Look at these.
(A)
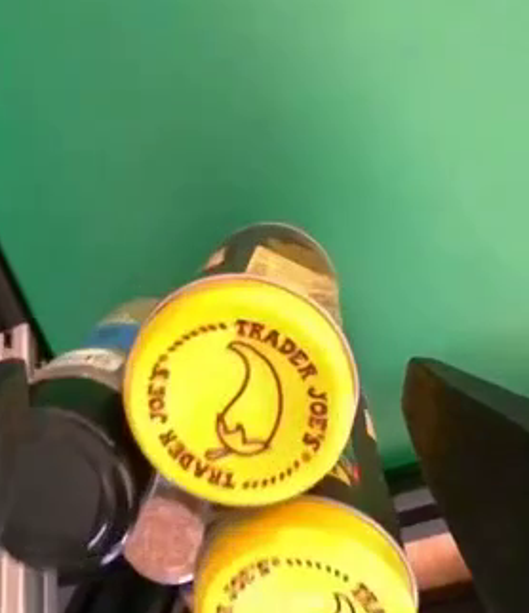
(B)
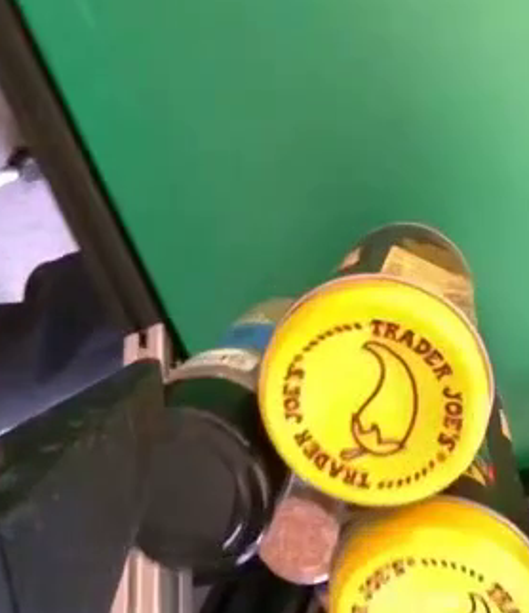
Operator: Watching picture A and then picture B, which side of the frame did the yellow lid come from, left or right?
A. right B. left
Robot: B
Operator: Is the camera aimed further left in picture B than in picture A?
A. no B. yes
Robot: B
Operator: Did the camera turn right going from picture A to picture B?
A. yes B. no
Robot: B
